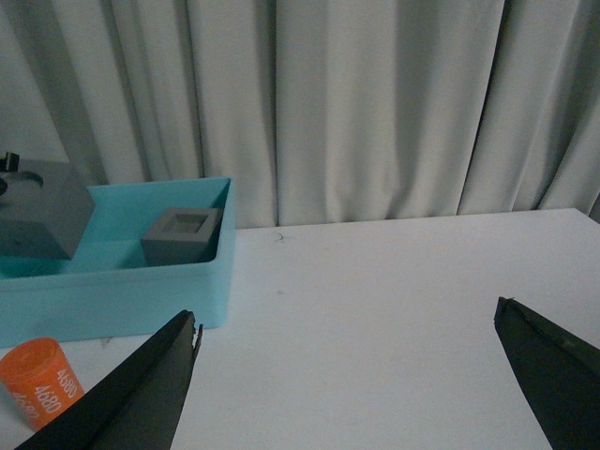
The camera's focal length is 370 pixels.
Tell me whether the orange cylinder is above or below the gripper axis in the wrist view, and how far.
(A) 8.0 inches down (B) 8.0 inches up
(A) 8.0 inches down

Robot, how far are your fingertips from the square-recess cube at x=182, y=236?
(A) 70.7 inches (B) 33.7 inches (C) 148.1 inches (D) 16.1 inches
(D) 16.1 inches

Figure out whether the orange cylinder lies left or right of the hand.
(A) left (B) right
(A) left

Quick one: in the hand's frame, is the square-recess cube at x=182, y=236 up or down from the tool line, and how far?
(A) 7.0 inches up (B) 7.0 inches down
(B) 7.0 inches down

